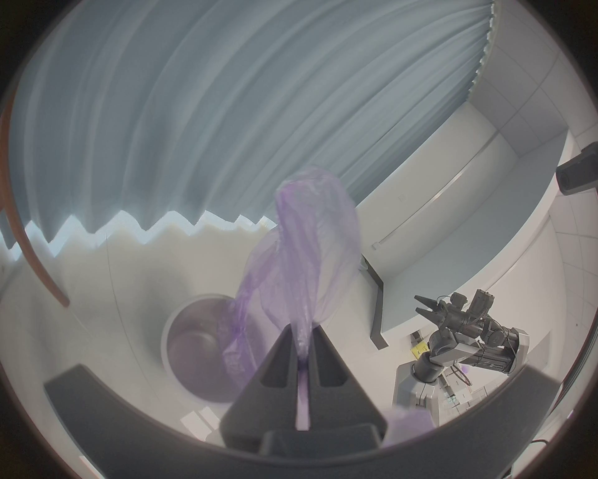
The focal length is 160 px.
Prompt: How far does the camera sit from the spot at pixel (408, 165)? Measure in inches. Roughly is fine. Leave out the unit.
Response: 68

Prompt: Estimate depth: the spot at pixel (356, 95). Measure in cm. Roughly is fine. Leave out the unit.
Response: 54

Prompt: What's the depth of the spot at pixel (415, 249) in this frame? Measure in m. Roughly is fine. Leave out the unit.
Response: 1.82

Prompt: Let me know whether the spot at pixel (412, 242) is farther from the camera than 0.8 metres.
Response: Yes

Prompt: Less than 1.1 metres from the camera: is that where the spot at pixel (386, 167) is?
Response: No

